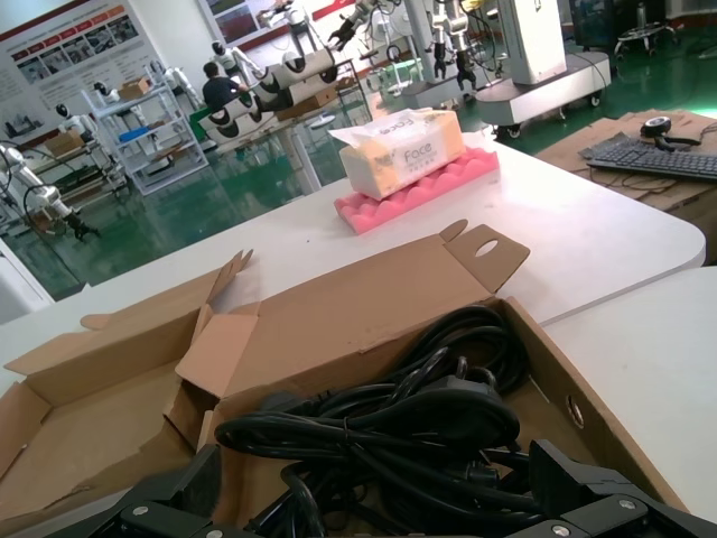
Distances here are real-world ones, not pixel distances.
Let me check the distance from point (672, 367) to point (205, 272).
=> Point (205, 272) lies at a distance from point (672, 367) of about 63.5 cm.
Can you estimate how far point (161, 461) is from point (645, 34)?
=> The straight-line distance between point (645, 34) and point (161, 461) is 372.5 cm.
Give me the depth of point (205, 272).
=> The camera is separated from point (205, 272) by 71.8 cm.
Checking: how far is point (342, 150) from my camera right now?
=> Seen from the camera, point (342, 150) lies at a depth of 65.9 cm.
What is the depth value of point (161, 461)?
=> From where the picture was taken, point (161, 461) is about 34.6 cm away.
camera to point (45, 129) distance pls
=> The distance from the camera to point (45, 129) is 594.0 cm.
